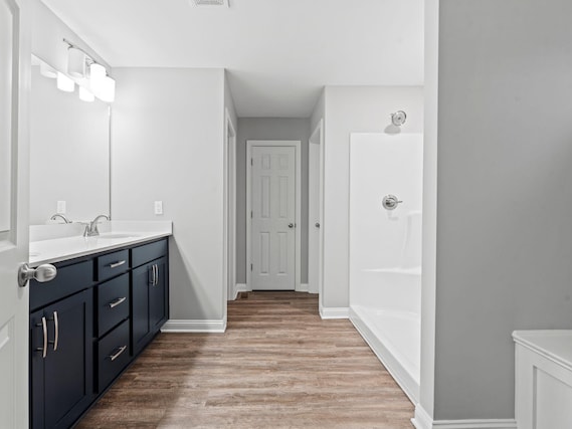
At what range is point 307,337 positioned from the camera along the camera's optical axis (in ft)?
11.2

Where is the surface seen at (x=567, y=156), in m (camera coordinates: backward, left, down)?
(-1.83, -1.26, -0.26)

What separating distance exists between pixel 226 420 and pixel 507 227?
5.35 ft

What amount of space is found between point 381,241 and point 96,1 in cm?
310

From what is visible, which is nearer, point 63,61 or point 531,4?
point 531,4

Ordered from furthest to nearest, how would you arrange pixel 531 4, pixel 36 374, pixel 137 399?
pixel 137 399
pixel 531 4
pixel 36 374

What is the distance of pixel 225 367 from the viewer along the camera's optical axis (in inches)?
106

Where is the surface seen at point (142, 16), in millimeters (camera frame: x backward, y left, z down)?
(-2576, 939, -1292)

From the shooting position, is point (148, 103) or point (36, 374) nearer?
point (36, 374)

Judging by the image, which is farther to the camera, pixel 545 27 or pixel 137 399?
pixel 137 399

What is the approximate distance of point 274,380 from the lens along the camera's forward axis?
2495 mm

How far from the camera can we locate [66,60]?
8.95 ft

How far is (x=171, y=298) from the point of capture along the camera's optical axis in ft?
11.6

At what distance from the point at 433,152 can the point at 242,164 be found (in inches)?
148

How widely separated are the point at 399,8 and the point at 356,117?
1.53 metres

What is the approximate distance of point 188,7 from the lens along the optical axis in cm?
247

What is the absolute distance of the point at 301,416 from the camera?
2.05 meters

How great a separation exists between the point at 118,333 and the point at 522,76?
8.22 ft

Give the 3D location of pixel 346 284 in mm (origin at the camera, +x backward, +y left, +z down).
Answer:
(-4039, -603, 706)

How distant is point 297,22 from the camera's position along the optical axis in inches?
105

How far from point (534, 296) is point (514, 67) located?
1.03 meters

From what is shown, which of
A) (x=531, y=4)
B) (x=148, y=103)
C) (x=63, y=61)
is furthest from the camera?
(x=148, y=103)

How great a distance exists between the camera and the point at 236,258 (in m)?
5.38
